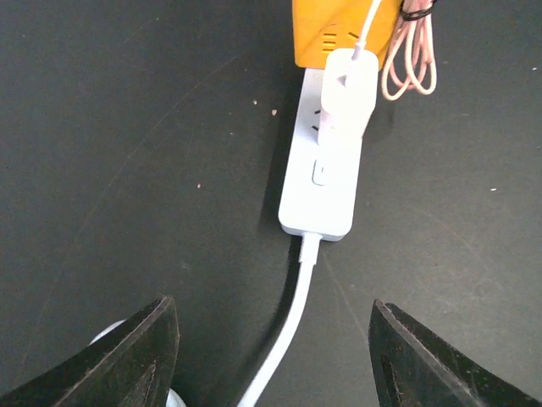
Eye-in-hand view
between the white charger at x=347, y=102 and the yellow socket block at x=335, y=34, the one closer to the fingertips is the white charger.
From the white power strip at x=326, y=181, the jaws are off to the left as seen in the photo.
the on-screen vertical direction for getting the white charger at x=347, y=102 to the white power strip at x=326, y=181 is down
